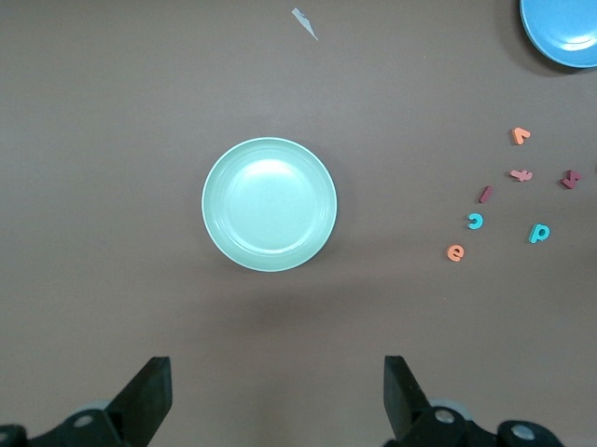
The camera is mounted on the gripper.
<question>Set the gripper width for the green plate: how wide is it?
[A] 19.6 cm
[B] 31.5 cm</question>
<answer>[A] 19.6 cm</answer>
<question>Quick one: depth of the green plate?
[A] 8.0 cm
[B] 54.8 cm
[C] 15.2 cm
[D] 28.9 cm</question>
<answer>[B] 54.8 cm</answer>
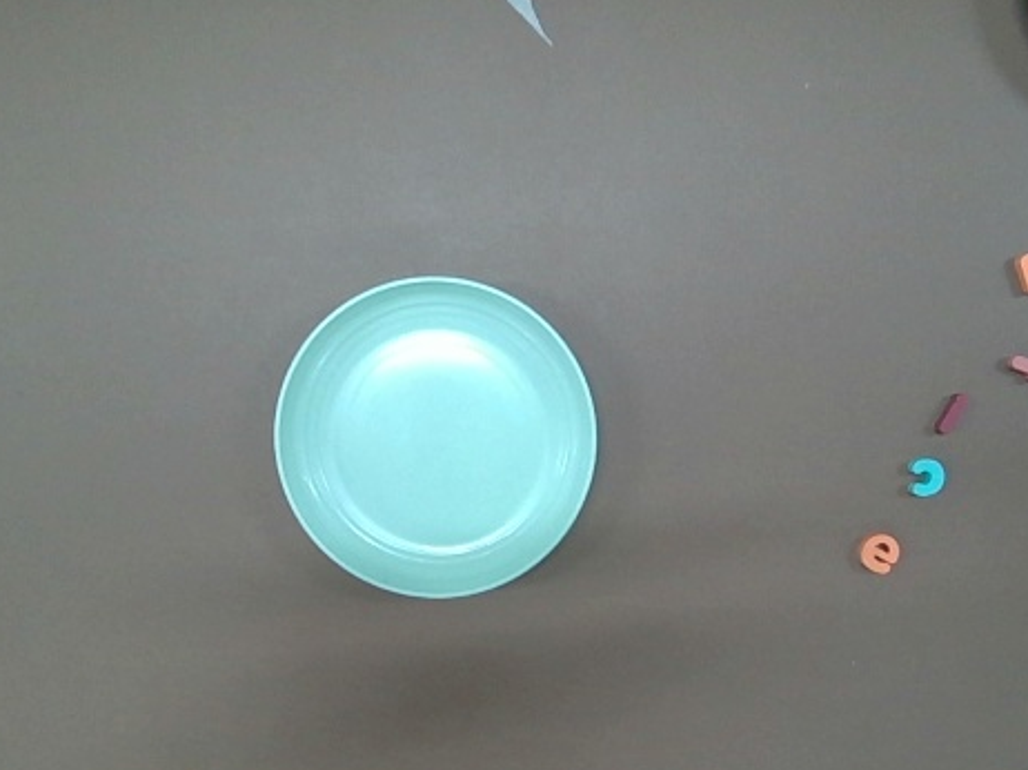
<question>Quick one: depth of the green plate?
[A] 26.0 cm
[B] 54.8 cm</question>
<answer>[B] 54.8 cm</answer>
